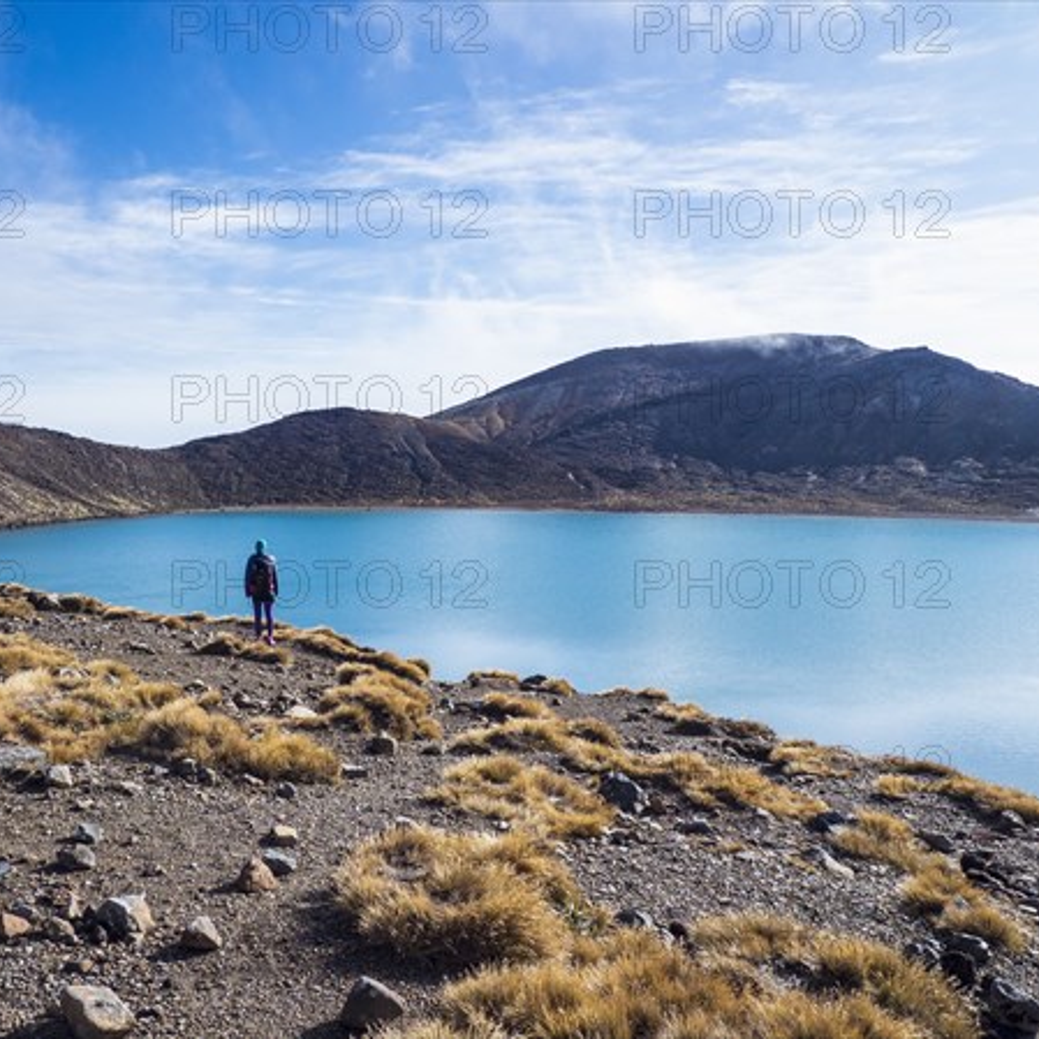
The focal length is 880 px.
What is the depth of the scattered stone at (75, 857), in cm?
644.1
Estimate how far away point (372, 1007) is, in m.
4.73
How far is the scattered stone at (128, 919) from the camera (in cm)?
551.2
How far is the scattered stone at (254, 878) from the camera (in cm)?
641.8
